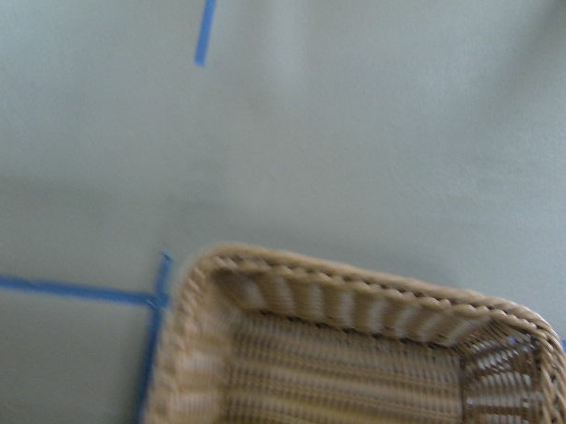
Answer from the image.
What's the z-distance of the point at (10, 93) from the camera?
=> 18.0 inches.
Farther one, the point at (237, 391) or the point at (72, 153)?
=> The point at (72, 153).
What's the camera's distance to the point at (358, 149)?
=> 16.9 inches.
